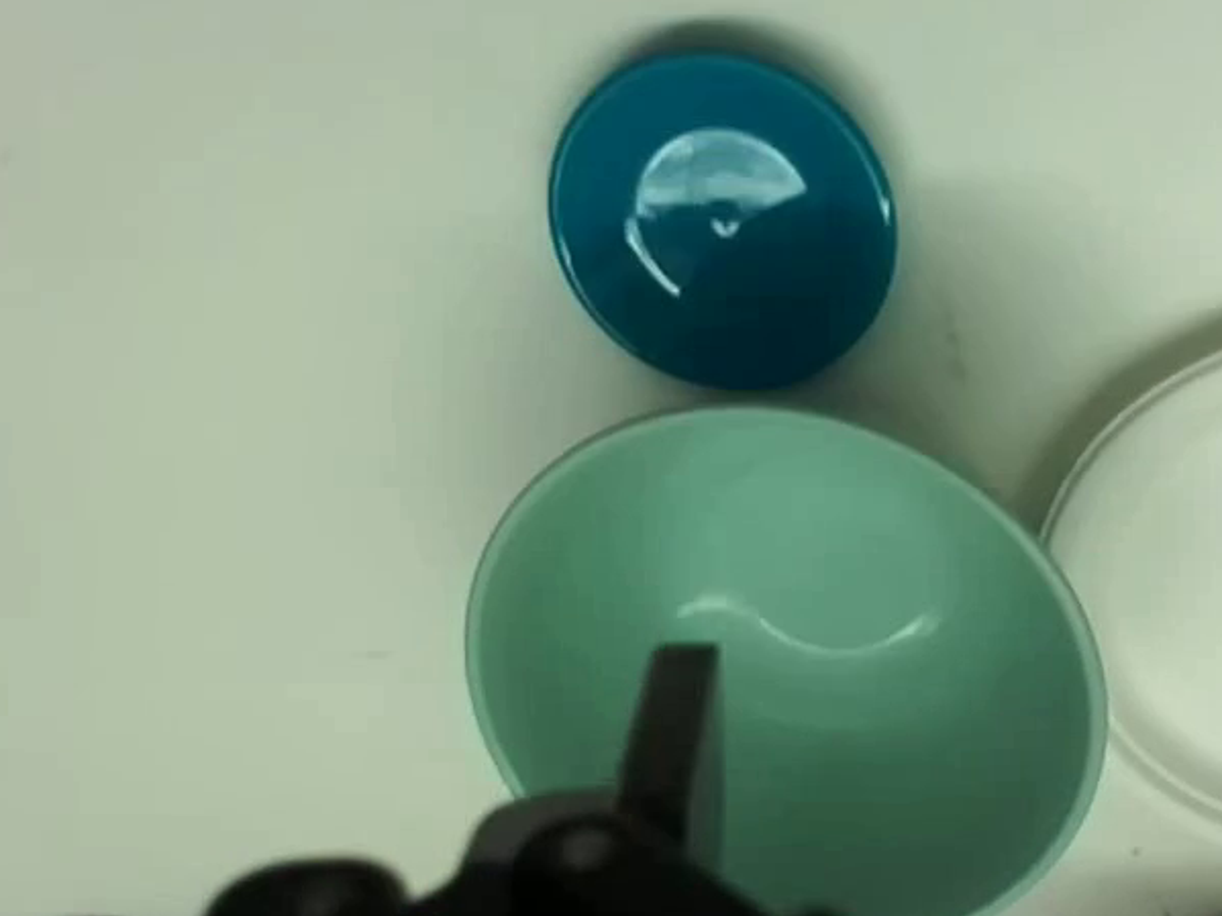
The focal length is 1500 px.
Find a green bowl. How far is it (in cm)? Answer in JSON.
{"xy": [737, 527], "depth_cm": 44.3}
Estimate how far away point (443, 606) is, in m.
0.50
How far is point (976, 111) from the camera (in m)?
0.40
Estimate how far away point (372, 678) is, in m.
0.52
